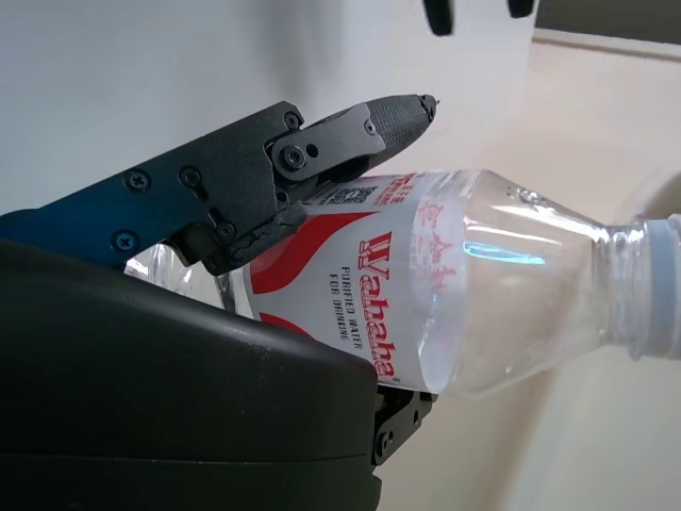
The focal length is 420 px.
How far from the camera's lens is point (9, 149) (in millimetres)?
170

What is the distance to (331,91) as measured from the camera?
1.137ft

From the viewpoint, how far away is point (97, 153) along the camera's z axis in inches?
7.95

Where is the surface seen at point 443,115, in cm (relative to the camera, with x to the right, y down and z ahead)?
(13.1, -19.7, 58.3)

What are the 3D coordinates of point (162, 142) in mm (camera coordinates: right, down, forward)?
(-104, -63, 231)

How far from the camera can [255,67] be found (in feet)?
0.880

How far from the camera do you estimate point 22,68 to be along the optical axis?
16.5cm

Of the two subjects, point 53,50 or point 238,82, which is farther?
point 238,82

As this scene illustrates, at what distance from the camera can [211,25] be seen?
0.228m

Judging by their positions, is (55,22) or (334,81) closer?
(55,22)

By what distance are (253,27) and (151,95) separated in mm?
81

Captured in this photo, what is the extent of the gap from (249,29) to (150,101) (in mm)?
80

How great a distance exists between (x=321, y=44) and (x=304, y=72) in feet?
0.089

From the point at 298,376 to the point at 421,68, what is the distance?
47.5 cm

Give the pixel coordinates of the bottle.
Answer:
[458,298]

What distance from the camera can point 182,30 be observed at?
0.215 m

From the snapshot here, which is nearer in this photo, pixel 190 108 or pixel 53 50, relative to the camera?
pixel 53 50

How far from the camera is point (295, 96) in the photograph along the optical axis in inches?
12.23
